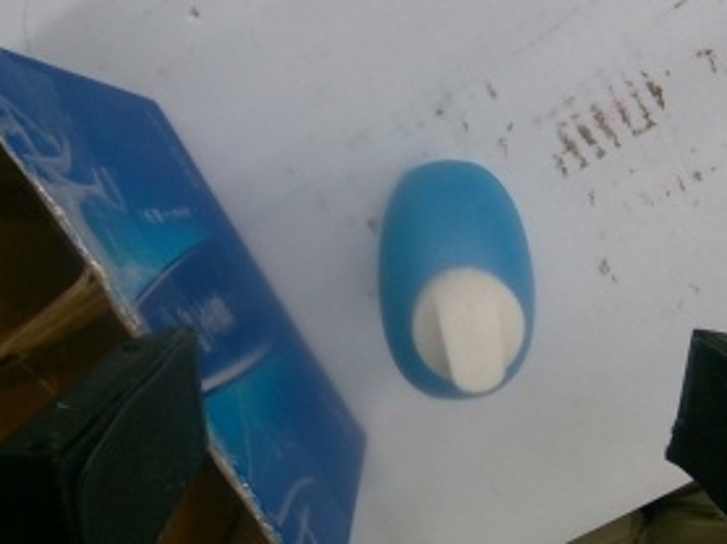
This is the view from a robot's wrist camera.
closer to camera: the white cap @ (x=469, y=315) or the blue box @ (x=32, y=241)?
The white cap
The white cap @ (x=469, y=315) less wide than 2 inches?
Yep
